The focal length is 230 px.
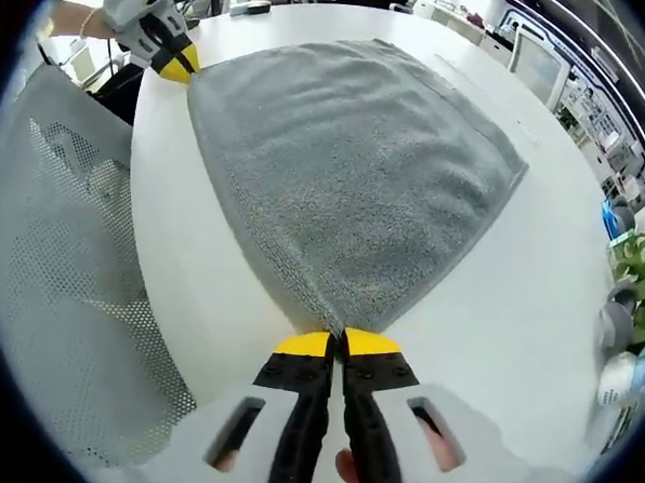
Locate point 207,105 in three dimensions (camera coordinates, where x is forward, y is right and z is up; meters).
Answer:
(0.185, -0.121, 0.139)

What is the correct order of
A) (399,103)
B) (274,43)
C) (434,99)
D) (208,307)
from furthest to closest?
(274,43) > (434,99) > (399,103) > (208,307)

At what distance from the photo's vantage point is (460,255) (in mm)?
153

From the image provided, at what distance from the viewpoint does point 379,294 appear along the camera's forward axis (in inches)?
5.40

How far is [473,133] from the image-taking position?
0.215 meters

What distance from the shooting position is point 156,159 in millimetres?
159

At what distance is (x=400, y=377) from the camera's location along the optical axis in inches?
2.70

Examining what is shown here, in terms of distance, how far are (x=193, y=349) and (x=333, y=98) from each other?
0.245 metres

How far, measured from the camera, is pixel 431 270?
0.146 meters

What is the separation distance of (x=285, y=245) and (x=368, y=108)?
0.161 meters

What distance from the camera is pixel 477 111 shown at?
9.49 inches

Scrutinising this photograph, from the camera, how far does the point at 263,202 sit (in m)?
0.152

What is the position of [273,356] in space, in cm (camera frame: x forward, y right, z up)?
(8.6, -2.1, -4.8)

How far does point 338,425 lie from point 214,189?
0.595 feet

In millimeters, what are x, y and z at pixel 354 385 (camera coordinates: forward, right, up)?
(67, 10, -50)

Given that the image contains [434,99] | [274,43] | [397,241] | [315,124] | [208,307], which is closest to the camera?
[208,307]

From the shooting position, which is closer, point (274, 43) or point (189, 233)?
point (189, 233)

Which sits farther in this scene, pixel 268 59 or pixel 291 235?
pixel 268 59

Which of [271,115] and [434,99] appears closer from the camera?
[271,115]

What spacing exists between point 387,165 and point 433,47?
0.507 meters

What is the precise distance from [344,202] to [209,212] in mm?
96

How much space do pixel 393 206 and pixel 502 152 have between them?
0.209m

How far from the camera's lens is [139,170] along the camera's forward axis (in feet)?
0.505
